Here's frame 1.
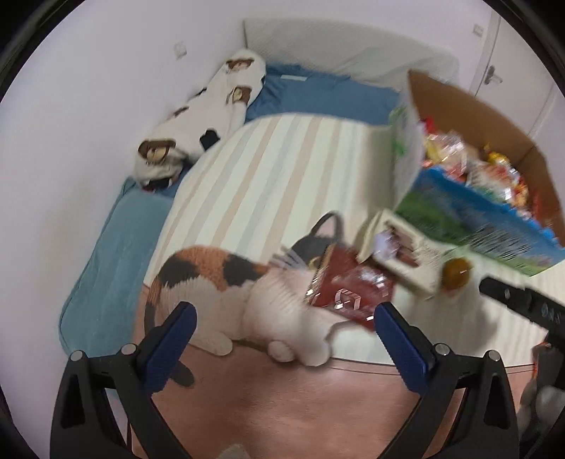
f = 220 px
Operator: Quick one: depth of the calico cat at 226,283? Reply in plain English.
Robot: 204 mm.
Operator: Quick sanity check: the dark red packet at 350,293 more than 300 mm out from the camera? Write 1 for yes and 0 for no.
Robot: 0
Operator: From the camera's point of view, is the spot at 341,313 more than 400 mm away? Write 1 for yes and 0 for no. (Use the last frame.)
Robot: 0
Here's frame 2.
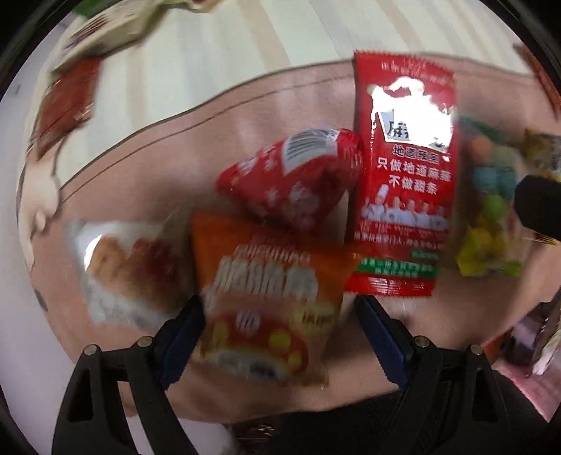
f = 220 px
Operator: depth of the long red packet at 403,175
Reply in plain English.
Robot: 85 mm, roughly.
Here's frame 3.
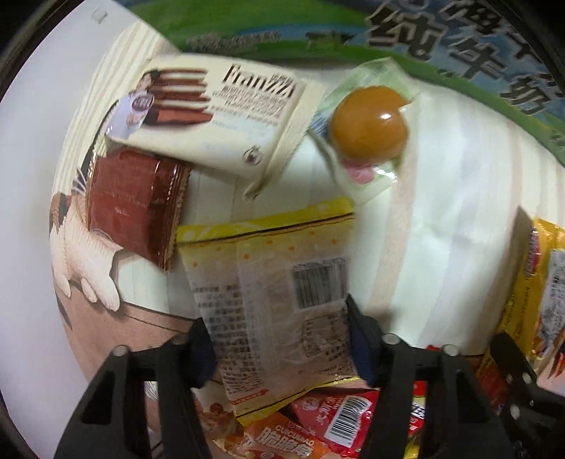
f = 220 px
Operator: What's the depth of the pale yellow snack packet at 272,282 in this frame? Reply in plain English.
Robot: The camera is 89 mm from the pale yellow snack packet at 272,282.
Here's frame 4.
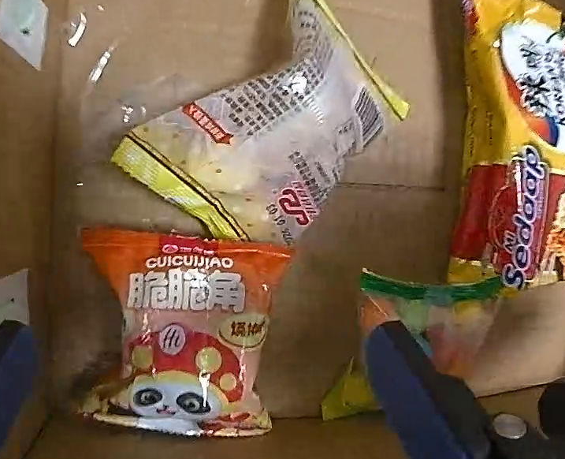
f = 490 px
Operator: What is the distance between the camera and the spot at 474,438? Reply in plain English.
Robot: It's 77 mm away.
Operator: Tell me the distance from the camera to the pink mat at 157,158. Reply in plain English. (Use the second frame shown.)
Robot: 104 mm.
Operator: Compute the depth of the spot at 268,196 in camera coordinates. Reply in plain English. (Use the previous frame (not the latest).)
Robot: That's 106 mm.
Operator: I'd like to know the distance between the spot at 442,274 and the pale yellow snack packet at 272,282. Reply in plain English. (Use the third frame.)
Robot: Just about 99 mm.
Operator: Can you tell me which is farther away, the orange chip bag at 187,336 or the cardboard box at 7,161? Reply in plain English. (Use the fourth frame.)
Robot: I think the orange chip bag.
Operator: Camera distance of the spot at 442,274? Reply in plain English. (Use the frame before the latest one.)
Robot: It's about 102 mm away.
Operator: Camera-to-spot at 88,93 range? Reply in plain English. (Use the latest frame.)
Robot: Maybe 193 mm.
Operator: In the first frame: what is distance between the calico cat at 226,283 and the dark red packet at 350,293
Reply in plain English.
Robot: Estimated: 118 mm.
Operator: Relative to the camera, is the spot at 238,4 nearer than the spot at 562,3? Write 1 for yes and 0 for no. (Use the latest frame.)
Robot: 1
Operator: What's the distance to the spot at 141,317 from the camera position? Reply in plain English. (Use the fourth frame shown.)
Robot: The spot at 141,317 sits about 173 mm away.
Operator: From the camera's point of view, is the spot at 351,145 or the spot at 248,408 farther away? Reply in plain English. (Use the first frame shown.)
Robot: The spot at 351,145 sits farther back.
